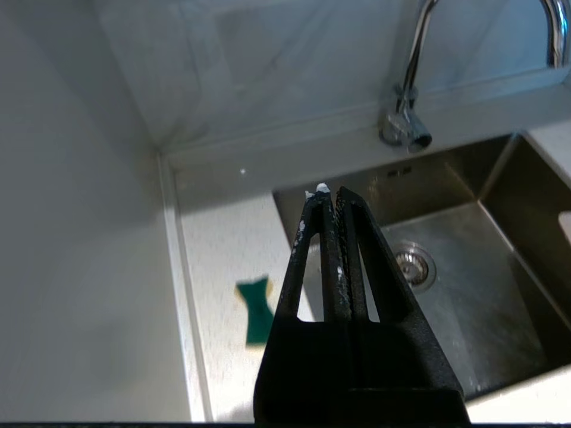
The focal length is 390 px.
How far into the scene is the spot at (x=348, y=43), counting from the camera? (in inches) Answer in a sentence.
=> Its depth is about 23.7 inches.
Which one is more distant from the lens: the chrome gooseneck faucet at (x=407, y=107) or the spot at (x=86, y=121)? Answer in a sentence.
=> The chrome gooseneck faucet at (x=407, y=107) is more distant.
The spot at (x=169, y=283) is how far from the camera? (in inches) Answer in a sentence.
=> The depth is 19.5 inches.
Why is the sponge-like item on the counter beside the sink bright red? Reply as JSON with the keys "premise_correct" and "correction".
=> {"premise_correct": false, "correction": "The item on the counter beside the sink is mostly green, not red."}
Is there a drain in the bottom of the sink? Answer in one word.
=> Yes
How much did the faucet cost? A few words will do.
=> Can't tell from the photo.
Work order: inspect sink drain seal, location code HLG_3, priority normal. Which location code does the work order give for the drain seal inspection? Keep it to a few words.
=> HLG_3
